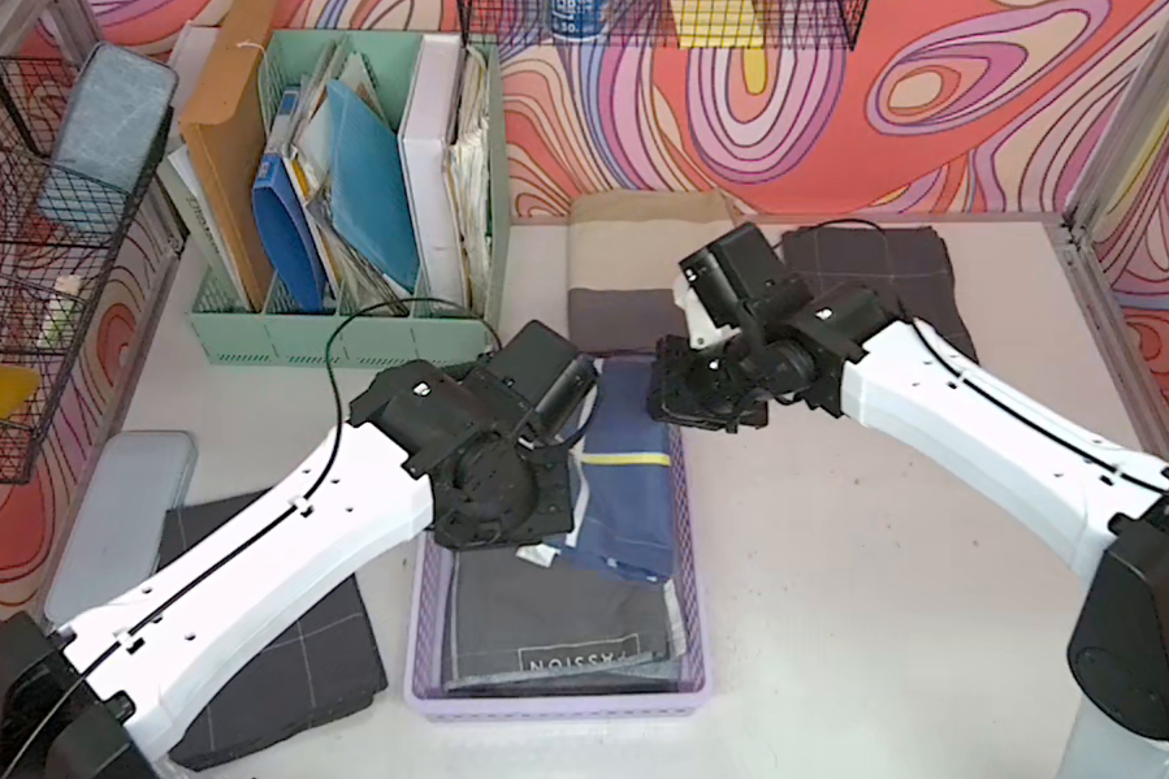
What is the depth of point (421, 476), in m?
0.51
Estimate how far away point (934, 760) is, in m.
0.84
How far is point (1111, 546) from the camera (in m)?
0.47
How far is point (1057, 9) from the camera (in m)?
1.05
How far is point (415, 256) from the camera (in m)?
1.05
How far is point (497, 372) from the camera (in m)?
0.60
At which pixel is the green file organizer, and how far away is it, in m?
(381, 159), 0.954 m
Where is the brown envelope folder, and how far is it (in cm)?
(229, 115), 84.6 cm
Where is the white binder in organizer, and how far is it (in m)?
(424, 138), 0.932 m
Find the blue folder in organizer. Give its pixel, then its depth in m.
(280, 211), 0.970 m
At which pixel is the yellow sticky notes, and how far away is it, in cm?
(732, 20), 92.9 cm
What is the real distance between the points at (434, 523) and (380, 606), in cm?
42.6
